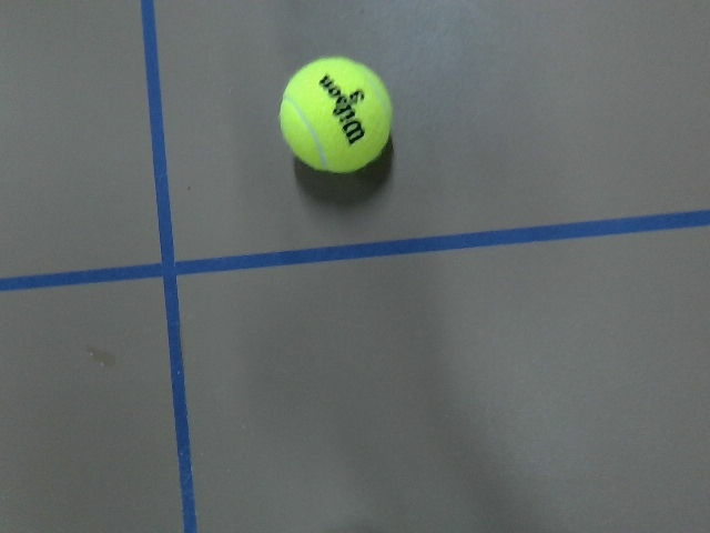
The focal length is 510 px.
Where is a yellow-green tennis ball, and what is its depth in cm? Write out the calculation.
Location: (336, 106)
Endpoints: (327, 170), (343, 58)
Span in pixels = √((343 - 327)² + (170 - 58)²) = 113 px
Actual span ≈ 6.9 cm
Depth = focal length · actual span / span in pixels = 510 · 6.9 / 113 = 31.1 cm
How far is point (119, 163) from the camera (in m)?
0.387
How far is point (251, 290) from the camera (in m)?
0.375
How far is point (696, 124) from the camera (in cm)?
33.7
